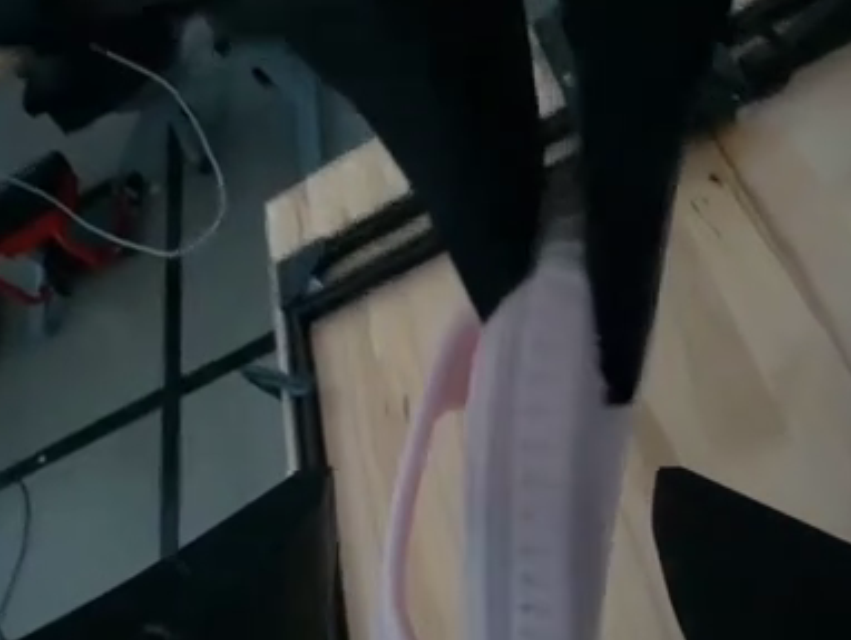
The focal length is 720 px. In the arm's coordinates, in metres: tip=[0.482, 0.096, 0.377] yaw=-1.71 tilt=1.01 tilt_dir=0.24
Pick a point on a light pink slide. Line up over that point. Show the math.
Light pink slide: at (529, 485)
Where the gripper would land: (499, 504)
Error right in the image ≈ 0.005 m
Error up in the image ≈ 0.003 m
Image right, in the arm's axes = (cos(yaw), sin(yaw)) = (cos(-1.71), sin(-1.71)) = (-0.139, -0.990)
Image up, in the arm's axes = (-sin(yaw), cos(yaw)) = (0.990, -0.139)
Move = error right * image right + error up * image up = 0.005 * (-0.139, -0.990) + 0.003 * (0.990, -0.139) = (0.002, -0.005) m
Target = tip + move = (0.482, 0.096) + (0.002, -0.005) = (0.484, 0.091) m
Distance to move = sqrt(0.002^2 + (-0.005)^2) = 0.005 m
Lined up already (within 0.02 m)? 0.005 < 0.02, so yes
